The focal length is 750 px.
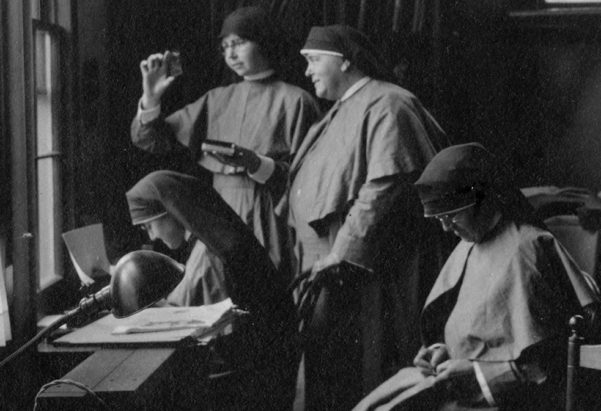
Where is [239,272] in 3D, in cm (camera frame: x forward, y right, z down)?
(205, -17, 18)

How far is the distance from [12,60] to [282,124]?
2.35 feet

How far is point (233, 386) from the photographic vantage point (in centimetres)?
207

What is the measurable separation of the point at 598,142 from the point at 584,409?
70cm

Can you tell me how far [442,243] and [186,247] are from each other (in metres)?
0.71

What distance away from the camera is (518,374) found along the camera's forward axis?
1813 mm

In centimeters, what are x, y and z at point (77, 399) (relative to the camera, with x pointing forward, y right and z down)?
(164, -49, 43)

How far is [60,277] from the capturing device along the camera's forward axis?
214cm

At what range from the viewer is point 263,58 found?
6.74 feet

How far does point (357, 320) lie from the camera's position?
201 cm

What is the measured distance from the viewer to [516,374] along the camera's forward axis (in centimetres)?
181

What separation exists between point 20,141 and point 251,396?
915 mm

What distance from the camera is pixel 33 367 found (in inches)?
80.6

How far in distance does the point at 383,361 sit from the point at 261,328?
0.34 m

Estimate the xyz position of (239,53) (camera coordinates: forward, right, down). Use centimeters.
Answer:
(205, -17, -42)

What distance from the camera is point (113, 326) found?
208cm

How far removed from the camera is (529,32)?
1.97m

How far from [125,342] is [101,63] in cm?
77
